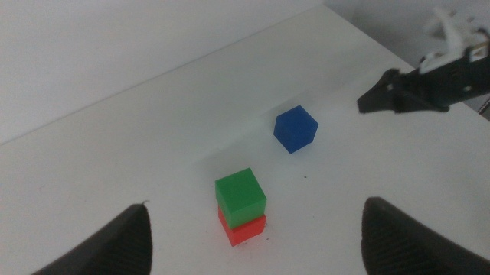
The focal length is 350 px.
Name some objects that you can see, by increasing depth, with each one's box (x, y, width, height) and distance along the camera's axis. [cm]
1. green cube: [215, 168, 51, 60]; 41.6 cm
2. red cube: [218, 206, 48, 41]; 46.2 cm
3. blue cube: [274, 105, 44, 49]; 55.3 cm

